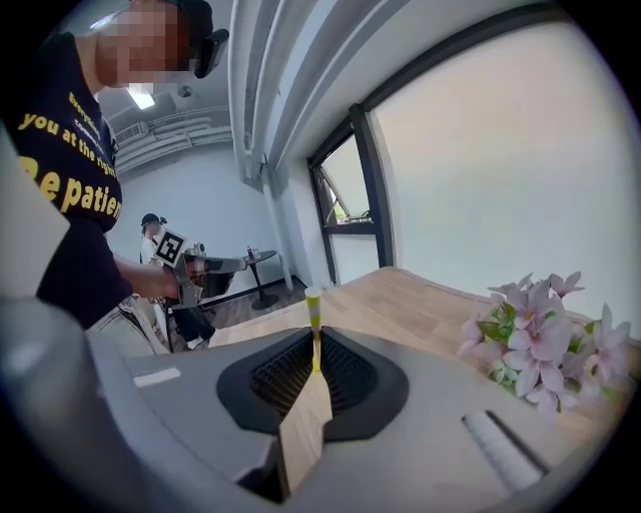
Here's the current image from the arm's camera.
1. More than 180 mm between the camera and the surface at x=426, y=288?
yes
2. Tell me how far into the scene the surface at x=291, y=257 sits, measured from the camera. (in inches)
98.3 in
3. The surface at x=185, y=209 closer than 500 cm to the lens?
yes
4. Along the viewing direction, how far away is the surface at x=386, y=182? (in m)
0.929 m
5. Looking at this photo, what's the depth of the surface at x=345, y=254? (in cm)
165.4 cm
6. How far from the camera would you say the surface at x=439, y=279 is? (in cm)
76.6 cm
